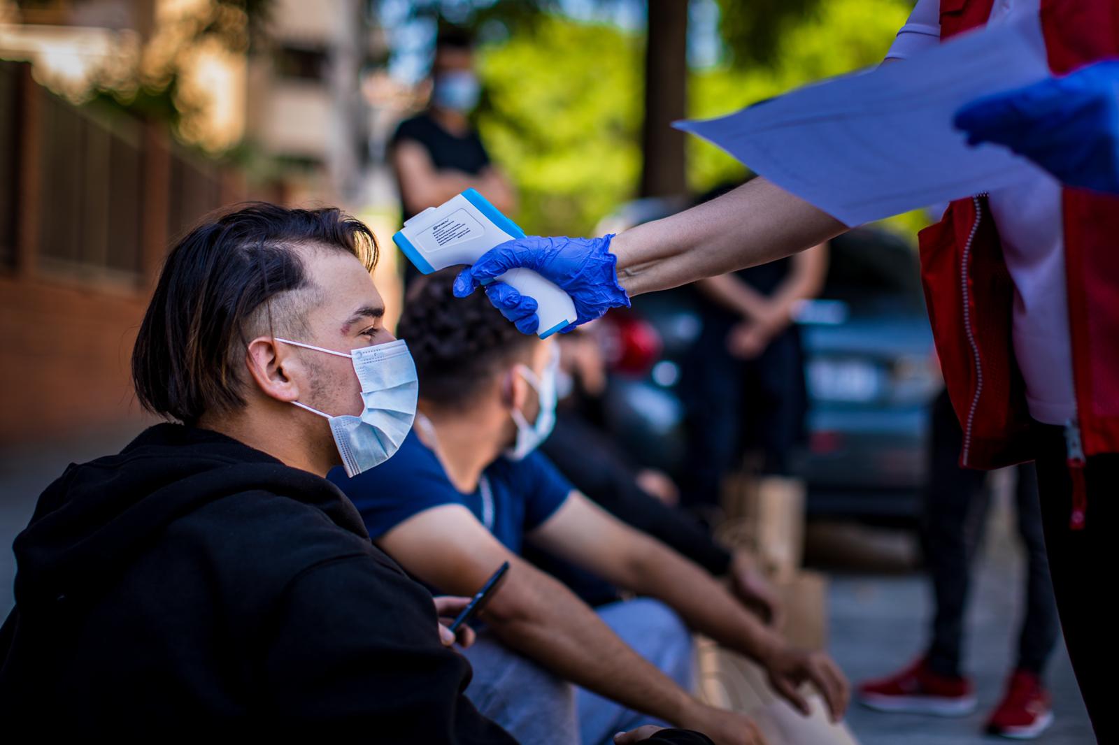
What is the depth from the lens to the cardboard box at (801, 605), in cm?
361.9
